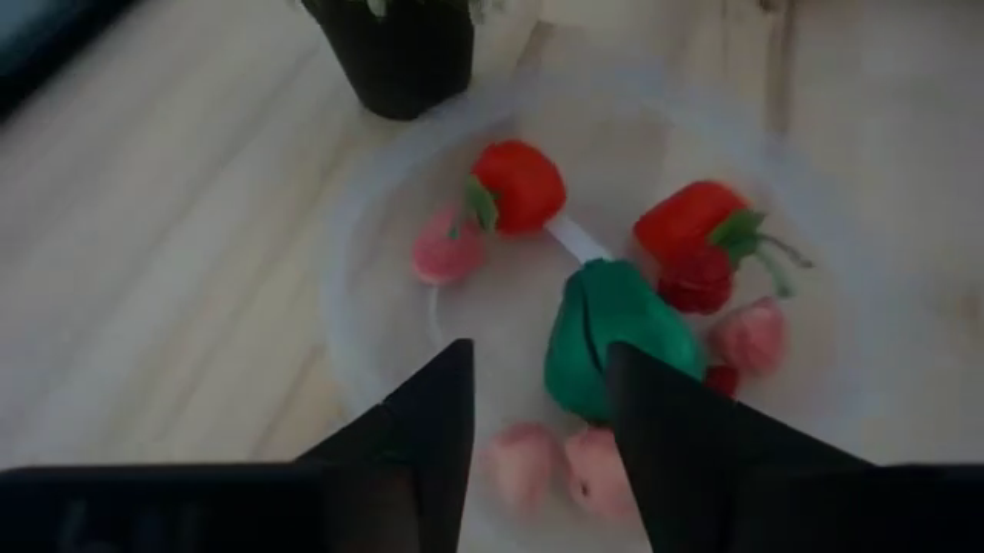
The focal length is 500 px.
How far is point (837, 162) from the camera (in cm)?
24.2
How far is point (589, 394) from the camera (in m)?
0.151
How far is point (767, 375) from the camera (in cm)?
17.9
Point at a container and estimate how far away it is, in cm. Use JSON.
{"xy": [640, 135], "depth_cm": 25.2}
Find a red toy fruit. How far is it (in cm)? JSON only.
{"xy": [517, 174], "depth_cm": 19.5}
